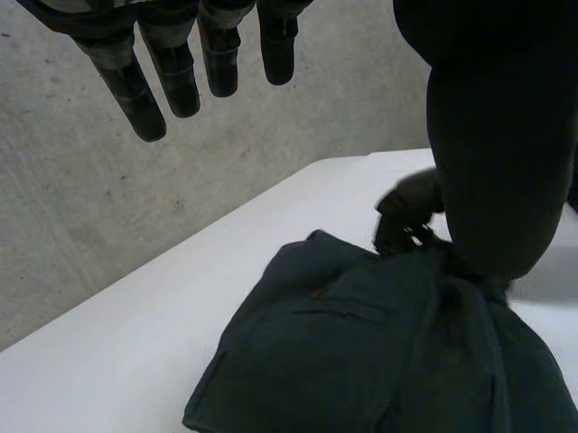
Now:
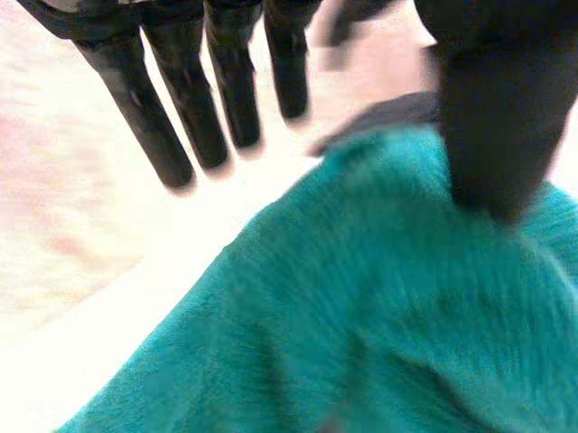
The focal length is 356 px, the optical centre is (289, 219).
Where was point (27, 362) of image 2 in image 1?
[50, 345]
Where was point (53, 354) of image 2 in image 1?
[74, 341]
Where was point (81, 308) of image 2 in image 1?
[99, 295]
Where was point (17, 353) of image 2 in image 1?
[40, 333]
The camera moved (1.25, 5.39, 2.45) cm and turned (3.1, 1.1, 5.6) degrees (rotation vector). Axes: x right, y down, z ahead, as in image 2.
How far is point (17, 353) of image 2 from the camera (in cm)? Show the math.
In image 1: (40, 333)
Lens distortion: small
With the camera's turn undone = (40, 333) rotated by (-3.1, -1.1, -5.6) degrees = (38, 382)
Shift in y = 382 − 353 = 29 px
Pixels from centre = 382 − 219 = 163 px
Depth = (focal length × move down − pixels from centre × move ahead) ÷ shift = (356 × 5.39 − 163 × 2.45) ÷ 29 = (1918.84 − 399.35) ÷ 29 = 1519.49 ÷ 29 = 52.4 cm
